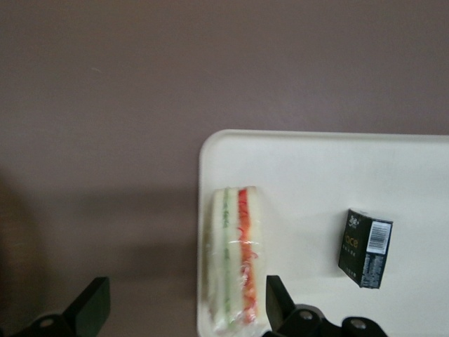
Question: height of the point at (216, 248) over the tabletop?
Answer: Its height is 6.0 cm.

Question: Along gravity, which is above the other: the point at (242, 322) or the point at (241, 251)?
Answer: It's the point at (242, 322).

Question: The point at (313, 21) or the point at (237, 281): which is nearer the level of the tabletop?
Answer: It's the point at (313, 21).

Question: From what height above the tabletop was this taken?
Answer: The camera is at 32.4 cm.

